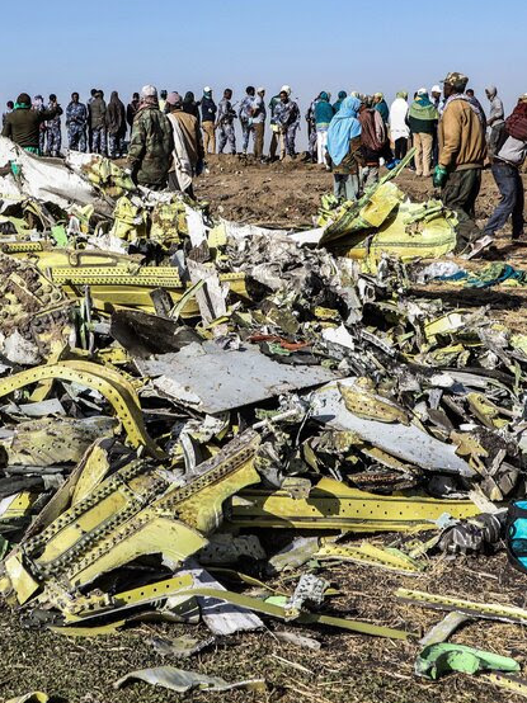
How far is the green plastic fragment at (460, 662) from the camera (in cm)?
290.8
